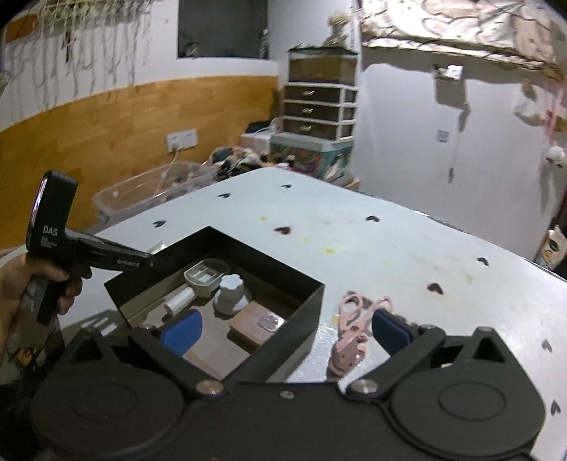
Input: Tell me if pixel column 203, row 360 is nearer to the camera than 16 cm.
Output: nope
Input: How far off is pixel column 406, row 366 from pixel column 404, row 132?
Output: ~134.9 cm
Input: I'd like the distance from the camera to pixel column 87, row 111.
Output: ~72.6 cm
